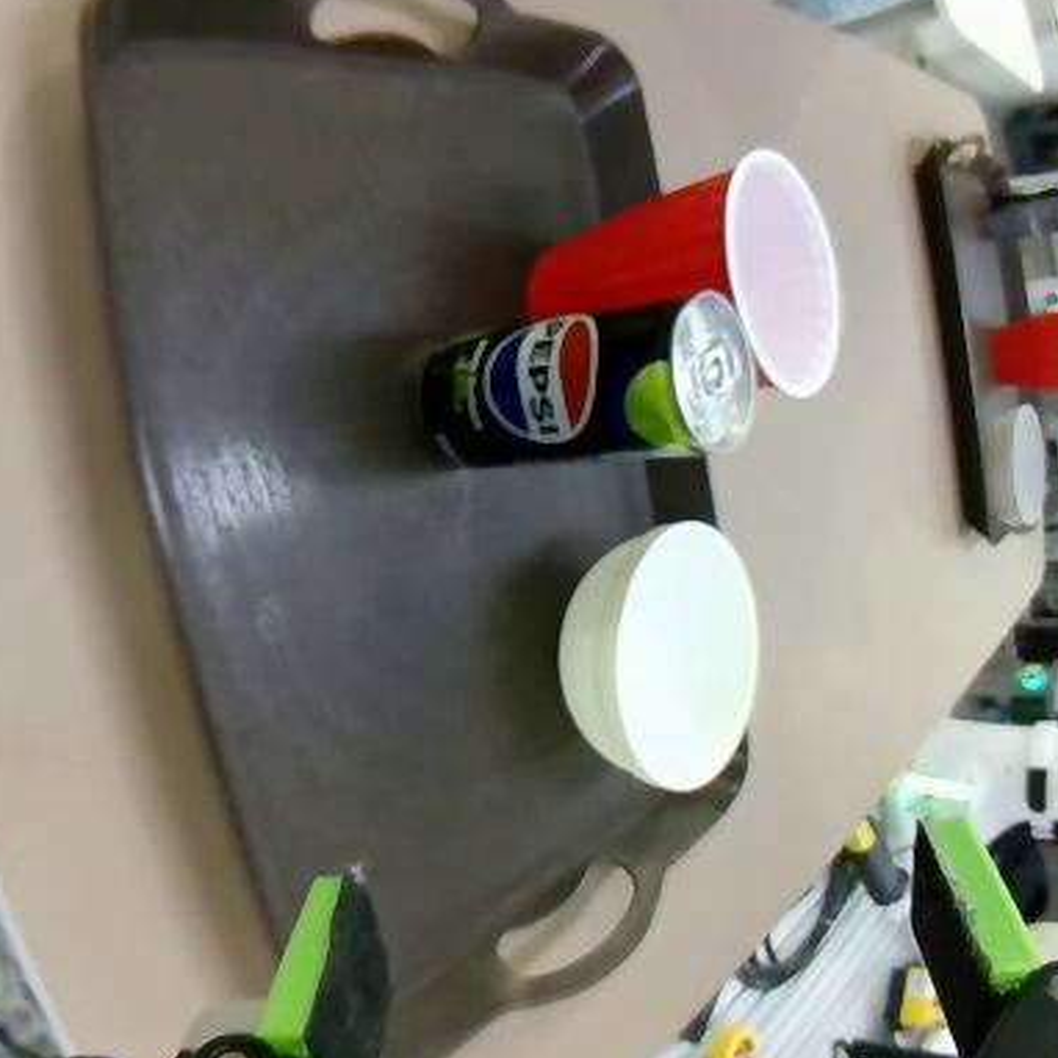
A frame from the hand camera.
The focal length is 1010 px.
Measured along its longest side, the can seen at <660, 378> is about 11.9 cm.
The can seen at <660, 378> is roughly 4.5 cm across.
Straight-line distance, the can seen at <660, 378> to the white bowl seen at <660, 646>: 14.0 cm.
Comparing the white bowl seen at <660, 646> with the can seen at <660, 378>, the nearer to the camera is the can.
